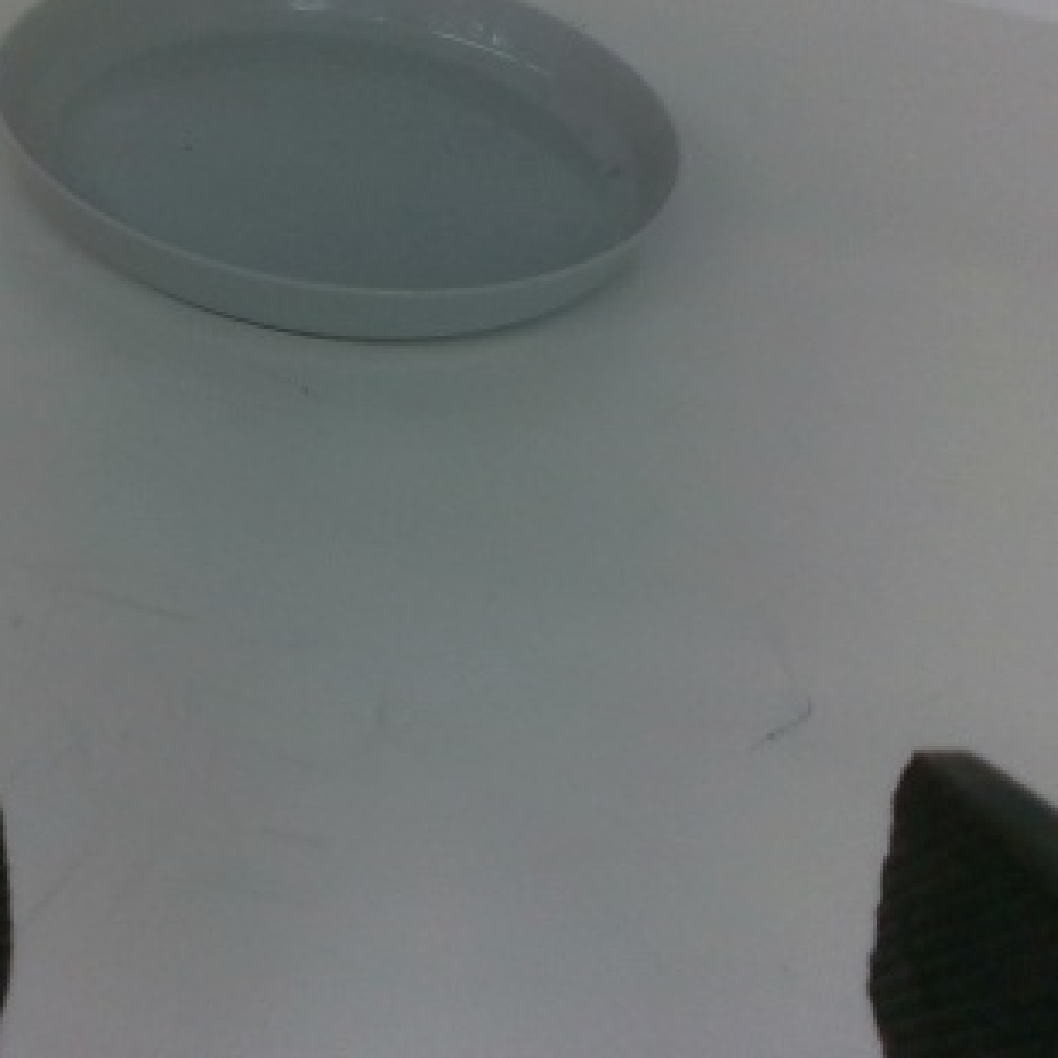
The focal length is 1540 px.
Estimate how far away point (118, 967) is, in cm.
23.3
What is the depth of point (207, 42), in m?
0.471
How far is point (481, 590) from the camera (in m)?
0.306
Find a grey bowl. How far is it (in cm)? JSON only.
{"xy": [330, 138], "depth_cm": 43.7}
